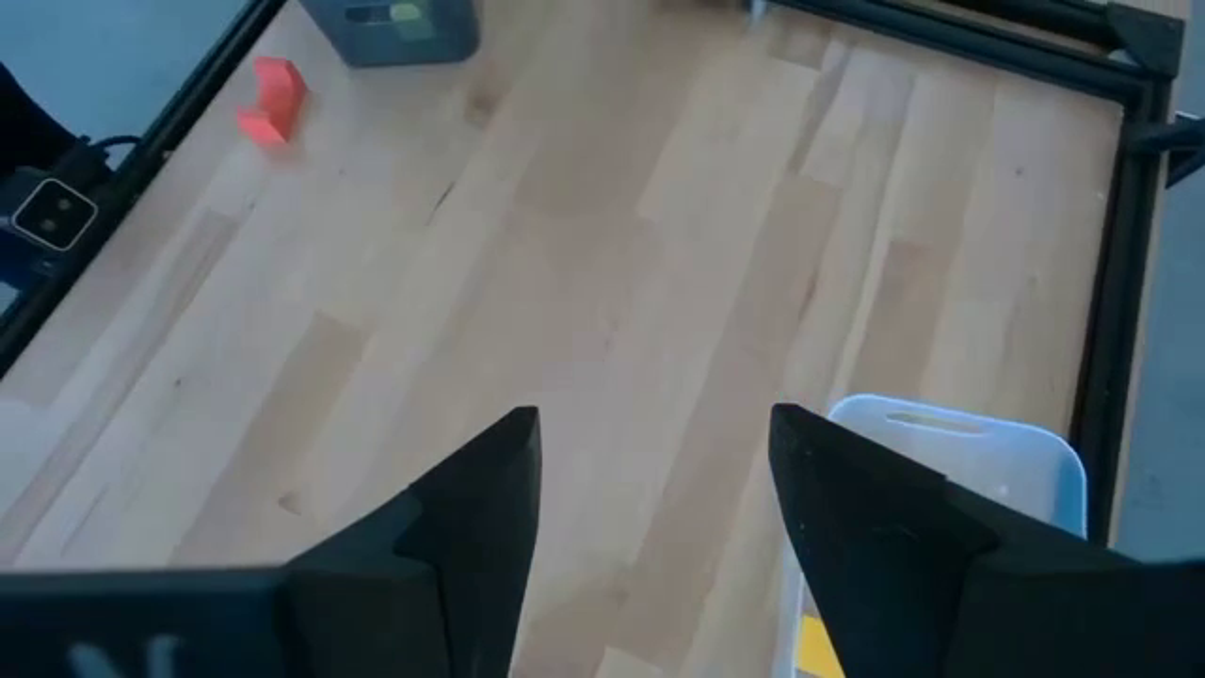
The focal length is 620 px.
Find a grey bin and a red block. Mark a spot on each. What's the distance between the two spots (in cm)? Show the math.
Grey bin: at (420, 31), depth ≈ 49.6 cm
Red block: at (266, 121), depth ≈ 47.7 cm
Gap across the image ≈ 14.0 cm
Depth gap = 49.6 - 47.7 = 1.9 cm
Distance = √(gap across the image² + depth gap²) = √(14.0² + 1.9²) = 14.1 cm
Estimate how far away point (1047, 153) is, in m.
0.484
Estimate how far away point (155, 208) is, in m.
0.483
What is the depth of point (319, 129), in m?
0.504
